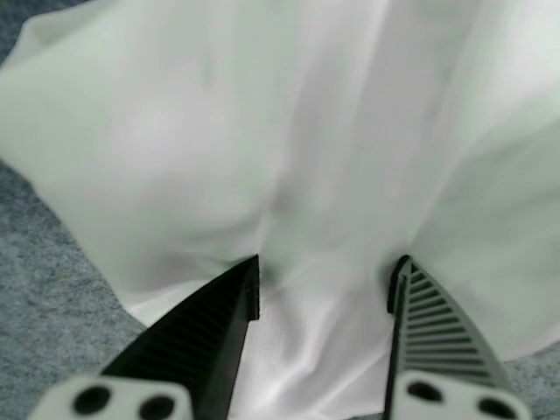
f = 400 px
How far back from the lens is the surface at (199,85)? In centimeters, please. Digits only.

14.4

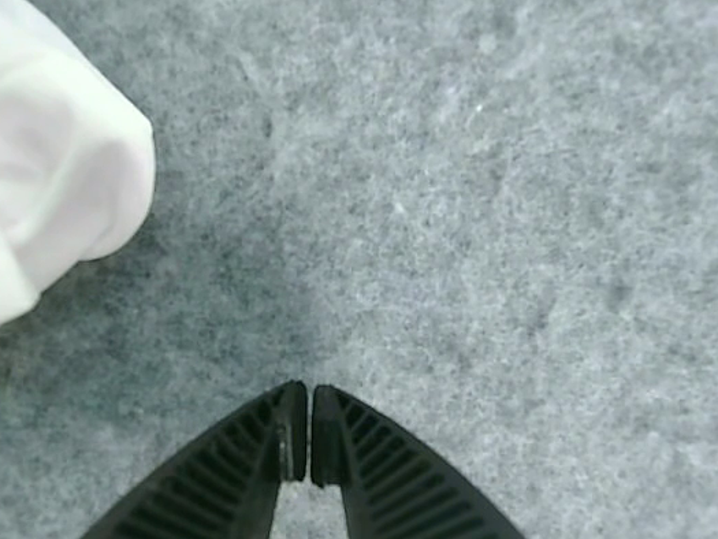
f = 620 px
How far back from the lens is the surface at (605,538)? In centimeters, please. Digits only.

13.3

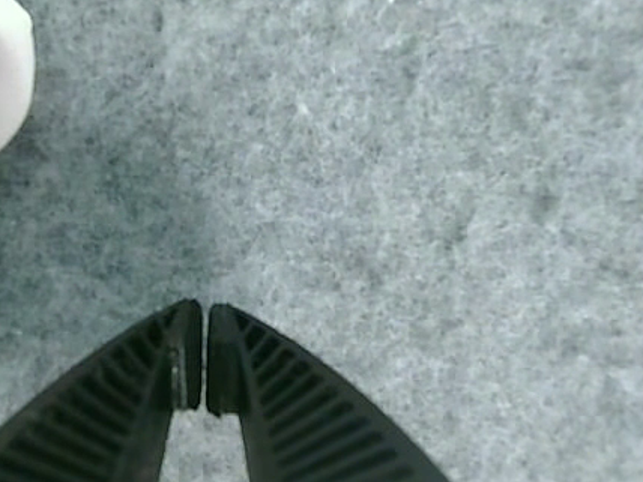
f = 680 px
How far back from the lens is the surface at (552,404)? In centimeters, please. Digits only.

14.3

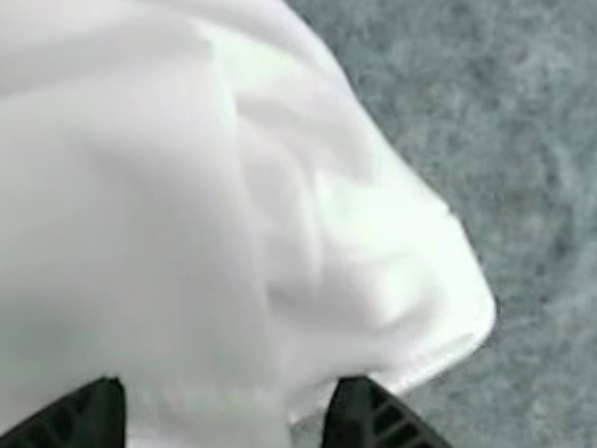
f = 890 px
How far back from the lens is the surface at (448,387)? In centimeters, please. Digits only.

15.0

